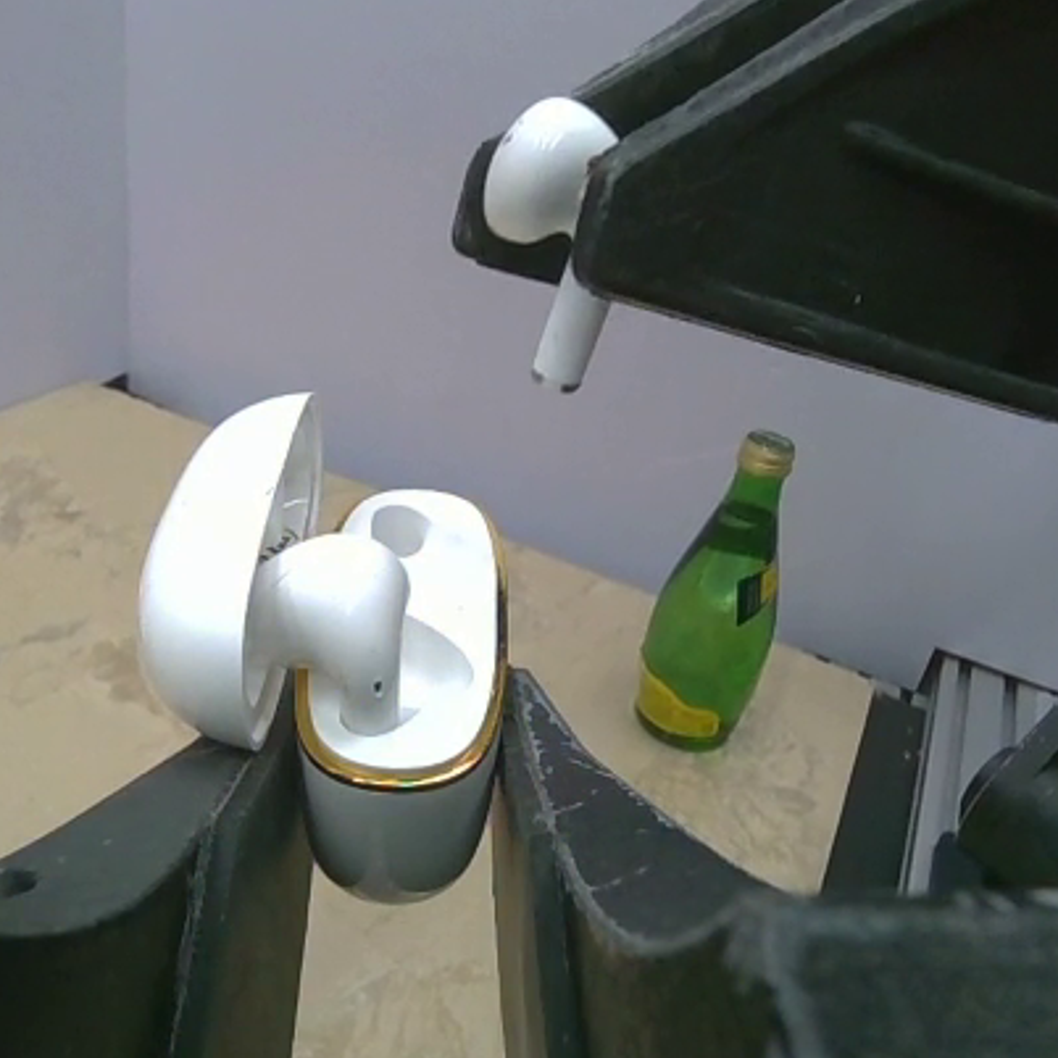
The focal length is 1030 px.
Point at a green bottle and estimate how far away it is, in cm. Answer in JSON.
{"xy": [717, 606], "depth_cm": 54.9}
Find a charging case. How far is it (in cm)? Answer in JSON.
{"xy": [396, 798], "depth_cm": 10.2}
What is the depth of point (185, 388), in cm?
94.5
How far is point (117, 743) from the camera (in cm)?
53.3
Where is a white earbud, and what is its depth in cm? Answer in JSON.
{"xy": [540, 164], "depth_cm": 10.8}
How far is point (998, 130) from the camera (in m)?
0.12
